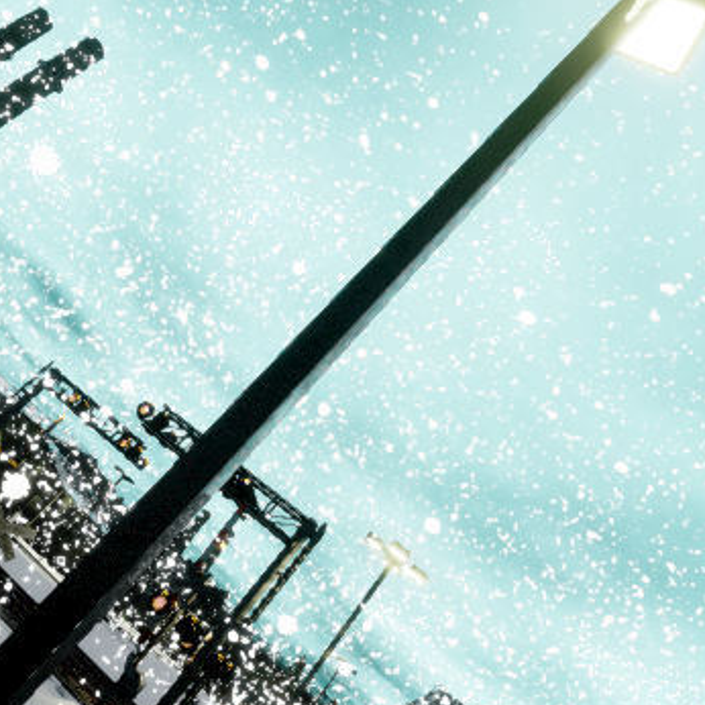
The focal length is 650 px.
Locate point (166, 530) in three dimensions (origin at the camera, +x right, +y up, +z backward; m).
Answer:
(-0.80, -0.75, -2.66)

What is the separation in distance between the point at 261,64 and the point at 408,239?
4437mm

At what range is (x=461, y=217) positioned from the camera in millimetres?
3833

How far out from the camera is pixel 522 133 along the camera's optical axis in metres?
4.07

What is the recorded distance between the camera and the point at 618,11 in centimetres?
480

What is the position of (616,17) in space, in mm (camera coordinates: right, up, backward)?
(1789, 2325, -4760)

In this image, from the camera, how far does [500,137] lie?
4.04 meters

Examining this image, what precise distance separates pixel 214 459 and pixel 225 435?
0.12 metres

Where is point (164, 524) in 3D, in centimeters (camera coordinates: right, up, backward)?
(-80, -72, -265)

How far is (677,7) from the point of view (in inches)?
243

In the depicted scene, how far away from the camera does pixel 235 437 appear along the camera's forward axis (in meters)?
2.89

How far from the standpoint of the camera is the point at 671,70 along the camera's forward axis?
6586 mm

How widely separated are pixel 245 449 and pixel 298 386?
387 millimetres

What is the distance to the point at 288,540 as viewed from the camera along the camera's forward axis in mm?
22276

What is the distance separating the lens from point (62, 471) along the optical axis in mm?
58609

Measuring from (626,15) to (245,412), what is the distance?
398cm
